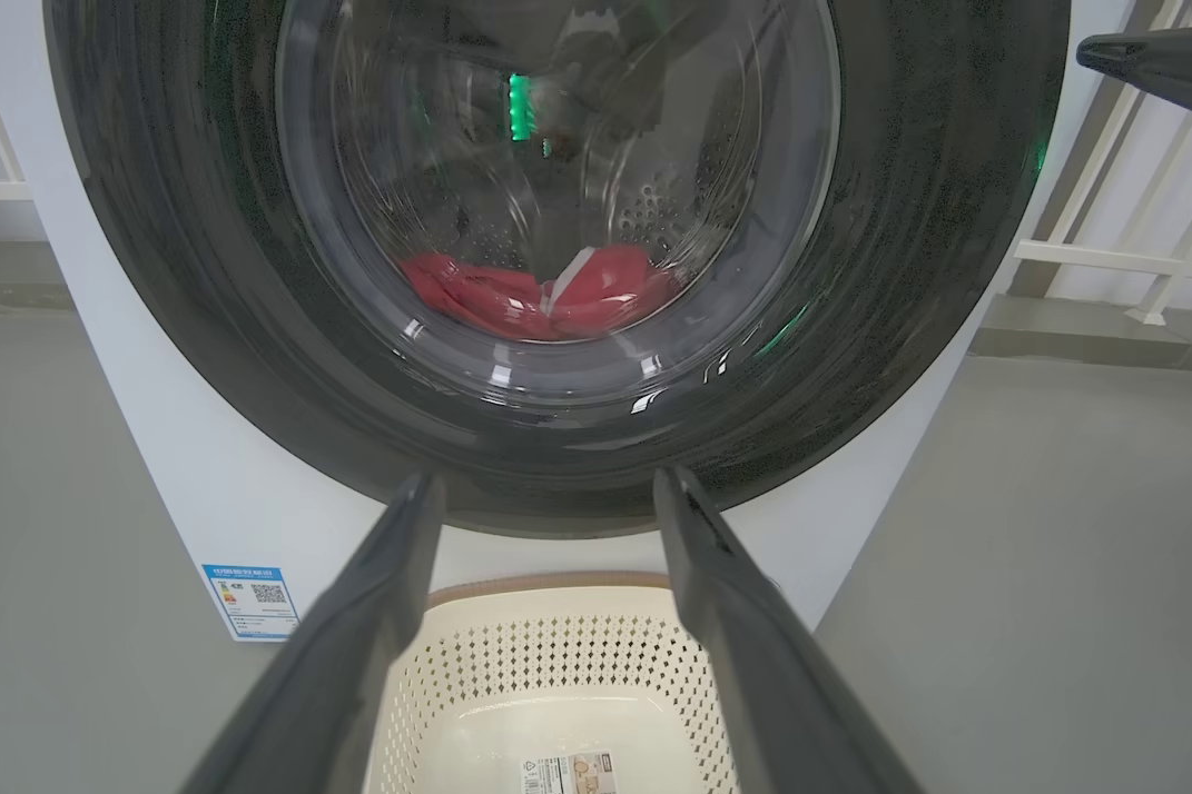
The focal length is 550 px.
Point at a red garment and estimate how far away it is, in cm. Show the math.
Pixel: (618, 287)
Edges: (423, 299), (676, 289)
Span in the image = sqrt((676 - 423)^2 + (299 - 289)^2) = 253 px
True span ≈ 18.4 cm
Distance = focal length * true span / span in the image = 550 * 18.4 / 253 = 40.0 cm
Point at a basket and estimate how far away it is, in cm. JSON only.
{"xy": [549, 704], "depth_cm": 48.7}
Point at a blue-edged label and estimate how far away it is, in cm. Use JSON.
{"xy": [252, 591], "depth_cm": 46.0}
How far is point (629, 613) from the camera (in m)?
0.472
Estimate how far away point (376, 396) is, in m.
0.337
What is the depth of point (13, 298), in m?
0.936
